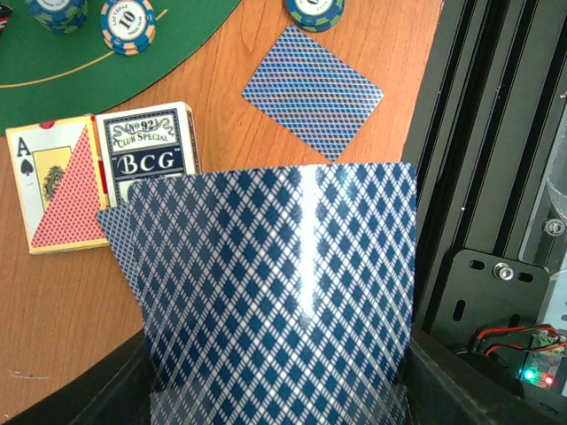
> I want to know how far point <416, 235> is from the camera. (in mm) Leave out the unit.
268
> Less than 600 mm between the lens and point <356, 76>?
Yep
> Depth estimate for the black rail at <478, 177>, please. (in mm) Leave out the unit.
251
